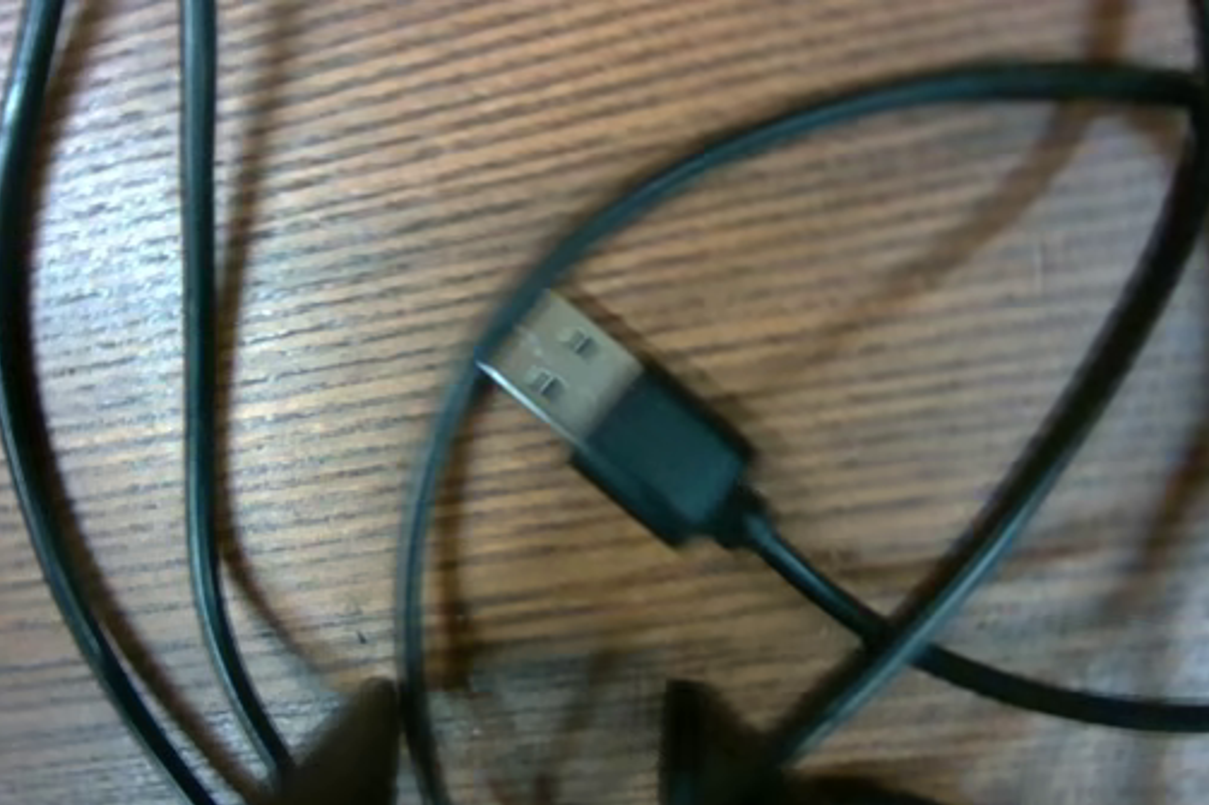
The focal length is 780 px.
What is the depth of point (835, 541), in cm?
9.5
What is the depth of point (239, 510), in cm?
10.1
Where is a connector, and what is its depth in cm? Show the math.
Pixel: (659, 452)
Edges: (517, 332), (739, 520)
Span in the image = sqrt((739 - 517)^2 + (520 - 332)^2) = 291 px
Real span: about 3.4 cm
Distance = focal length * real span / span in the image = 780 * 3.4 / 291 = 9.1 cm
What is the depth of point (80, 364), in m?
0.097
